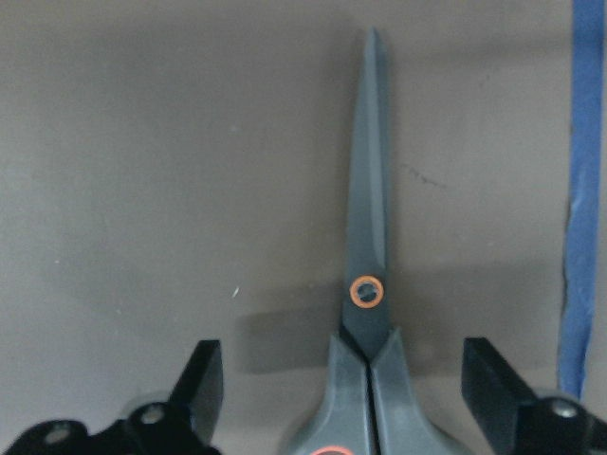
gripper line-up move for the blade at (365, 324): Right: 0.7cm, then up: 2.7cm
